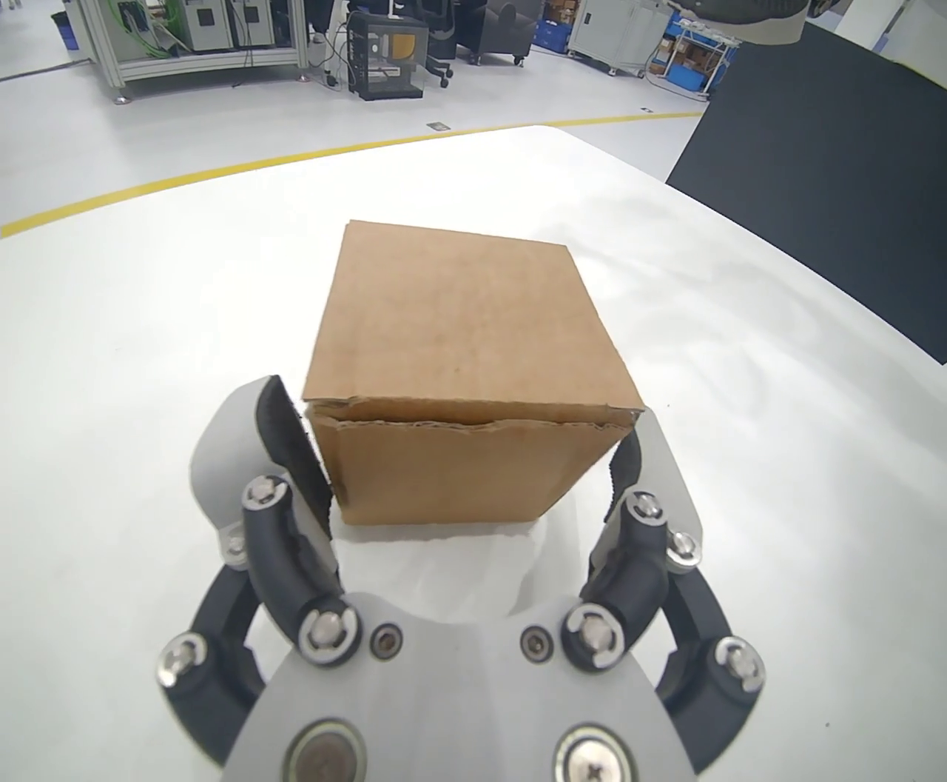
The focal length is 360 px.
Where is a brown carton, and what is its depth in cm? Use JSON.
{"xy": [460, 332], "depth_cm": 10.1}
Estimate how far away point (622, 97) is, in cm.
364.2
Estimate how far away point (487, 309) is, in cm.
11.1
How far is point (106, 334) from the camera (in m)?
0.177
